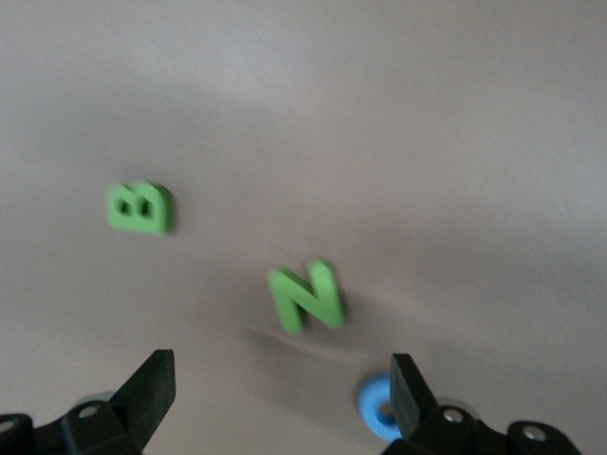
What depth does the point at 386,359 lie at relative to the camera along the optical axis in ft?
0.590

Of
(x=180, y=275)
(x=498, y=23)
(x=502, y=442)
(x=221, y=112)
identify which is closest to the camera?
(x=502, y=442)

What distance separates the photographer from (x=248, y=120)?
0.168 metres

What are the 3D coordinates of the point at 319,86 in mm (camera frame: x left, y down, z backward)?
(-5, -63, -159)

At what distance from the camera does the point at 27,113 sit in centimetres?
18.8

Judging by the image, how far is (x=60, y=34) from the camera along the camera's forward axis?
0.579 feet

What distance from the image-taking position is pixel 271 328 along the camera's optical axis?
0.616 ft

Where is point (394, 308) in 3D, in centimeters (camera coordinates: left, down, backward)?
(-4.1, 3.6, -17.4)

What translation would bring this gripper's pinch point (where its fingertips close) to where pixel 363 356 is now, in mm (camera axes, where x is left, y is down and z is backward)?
(-39, 0, -17)

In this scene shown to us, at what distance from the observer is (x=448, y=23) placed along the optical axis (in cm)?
14.5

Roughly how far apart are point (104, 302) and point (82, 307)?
0.63 inches

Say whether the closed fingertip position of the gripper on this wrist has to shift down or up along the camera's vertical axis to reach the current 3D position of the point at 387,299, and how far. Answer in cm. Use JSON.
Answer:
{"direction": "up", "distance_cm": 3.0}

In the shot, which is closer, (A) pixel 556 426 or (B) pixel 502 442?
(B) pixel 502 442

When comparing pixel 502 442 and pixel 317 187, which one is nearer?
pixel 502 442

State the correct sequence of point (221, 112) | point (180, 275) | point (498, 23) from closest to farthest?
point (498, 23) → point (221, 112) → point (180, 275)

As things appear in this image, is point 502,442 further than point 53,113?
No

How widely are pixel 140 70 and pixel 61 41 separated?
0.145 ft

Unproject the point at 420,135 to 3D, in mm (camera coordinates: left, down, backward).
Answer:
(-49, -41, -156)

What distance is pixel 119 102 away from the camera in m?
0.178

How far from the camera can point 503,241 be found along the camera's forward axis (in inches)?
6.24

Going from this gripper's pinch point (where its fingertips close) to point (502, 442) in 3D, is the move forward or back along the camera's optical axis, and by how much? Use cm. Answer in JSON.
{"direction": "back", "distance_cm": 6.5}

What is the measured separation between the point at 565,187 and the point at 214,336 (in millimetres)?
178

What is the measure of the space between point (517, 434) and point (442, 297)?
0.078m

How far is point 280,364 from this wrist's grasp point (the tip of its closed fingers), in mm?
28

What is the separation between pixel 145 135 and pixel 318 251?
10.2 cm

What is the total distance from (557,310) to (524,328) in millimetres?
15

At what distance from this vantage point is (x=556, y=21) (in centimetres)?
13.9
